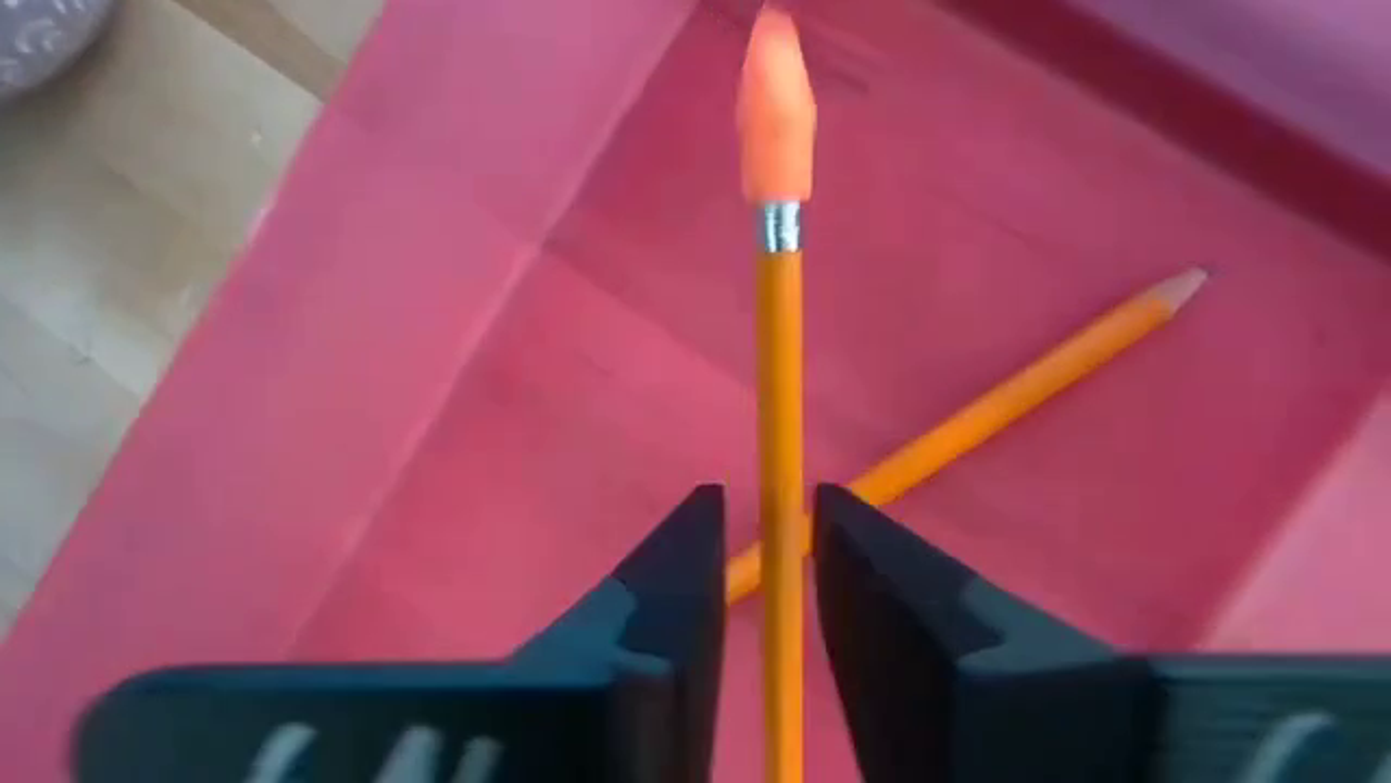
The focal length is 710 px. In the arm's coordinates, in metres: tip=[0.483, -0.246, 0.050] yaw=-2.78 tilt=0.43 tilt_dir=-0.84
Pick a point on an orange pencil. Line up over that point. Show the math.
Orange pencil: pixel (777, 346)
Where the gripper would land: (792, 486)
Error right in the image ≈ 0.002 m
Error up in the image ≈ 0.024 m
Image right, in the arm's axes = (cos(yaw), sin(yaw)) = (cos(-2.78), sin(-2.78)) = (-0.935, -0.354)
Image up, in the arm's axes = (-sin(yaw), cos(yaw)) = (0.354, -0.935)
Move = error right × image right + error up × image up = 0.002 × (-0.935, -0.354) + 0.024 × (0.354, -0.935) = (0.007, -0.023) m
Goal = tip + move = (0.483, -0.246) + (0.007, -0.023) = (0.490, -0.269) m
Length of the move = √(0.007² + (-0.023)²) = 0.024 m
Lined up already (within 0.02 m)? 0.024 ≥ 0.02, so no
